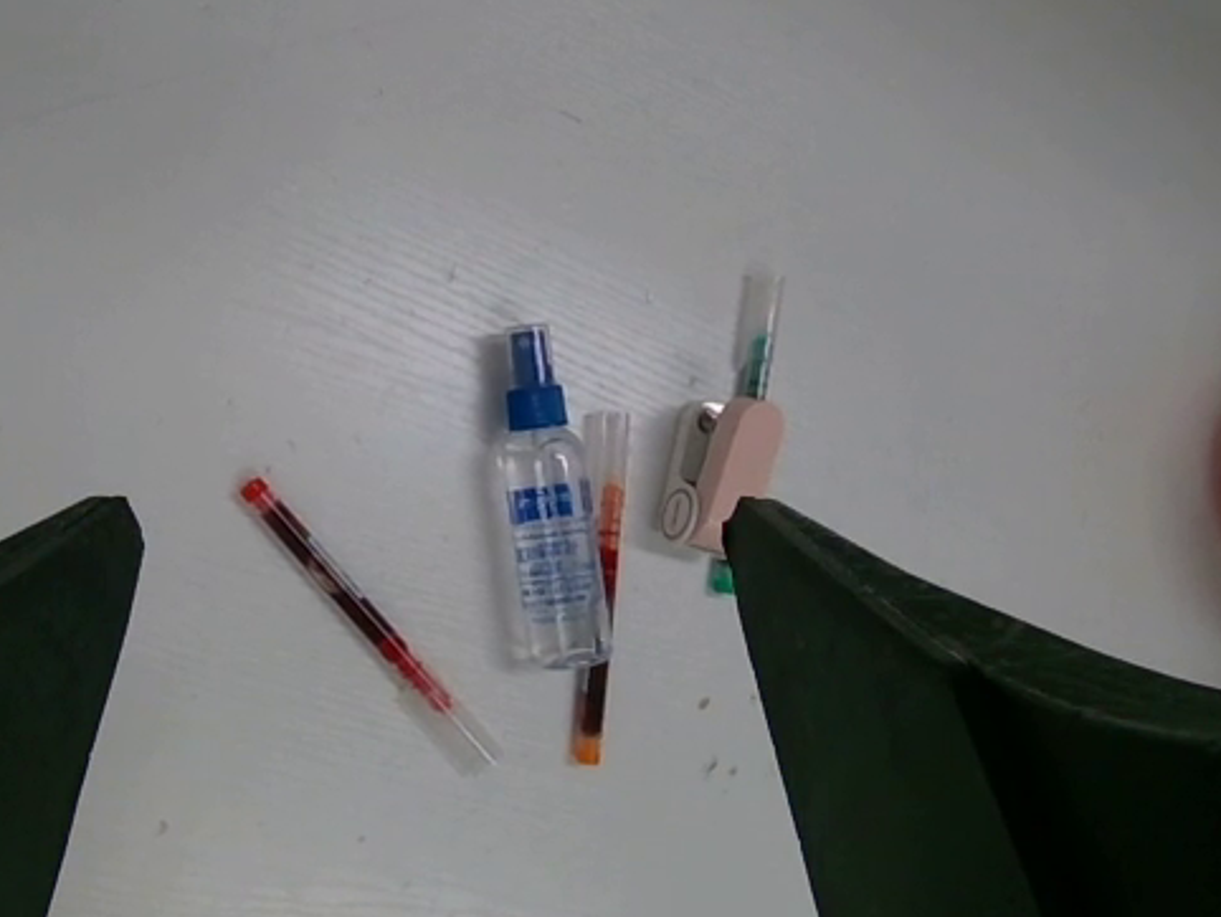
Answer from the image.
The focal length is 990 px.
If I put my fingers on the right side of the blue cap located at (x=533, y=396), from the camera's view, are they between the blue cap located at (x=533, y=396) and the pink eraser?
Yes
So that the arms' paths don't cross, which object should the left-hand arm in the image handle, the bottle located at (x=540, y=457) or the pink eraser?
The bottle
